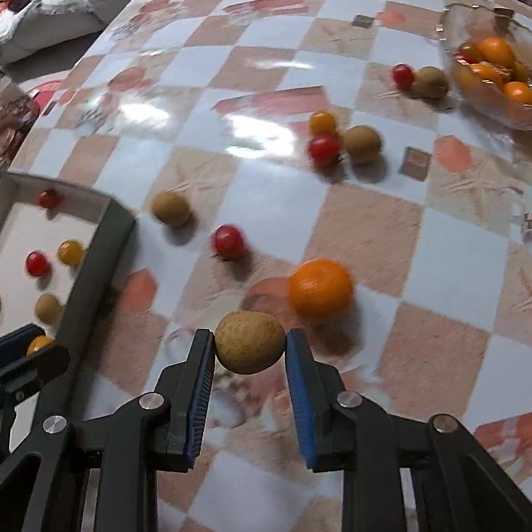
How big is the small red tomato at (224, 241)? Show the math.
True size ≈ 2.1 cm
Endpoints: (211, 241), (245, 241)
Size in the image = 245 - 211 = 34 px
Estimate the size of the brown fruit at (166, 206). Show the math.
True size ≈ 3.0 cm
Endpoints: (152, 199), (190, 218)
Size in the image = sqrt((190 - 152)^2 + (218 - 199)^2) = 42 px
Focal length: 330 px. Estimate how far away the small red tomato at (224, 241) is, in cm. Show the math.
Depth = focal length * true size / size in the image = 330 * 2.1 / 34 = 20.4 cm
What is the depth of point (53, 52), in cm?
152.2
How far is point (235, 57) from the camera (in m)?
0.27
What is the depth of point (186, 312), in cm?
21.1
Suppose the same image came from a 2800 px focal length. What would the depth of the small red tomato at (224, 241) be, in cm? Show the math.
Depth = focal length * true size / size in the image = 2800 * 2.1 / 34 = 172.9 cm
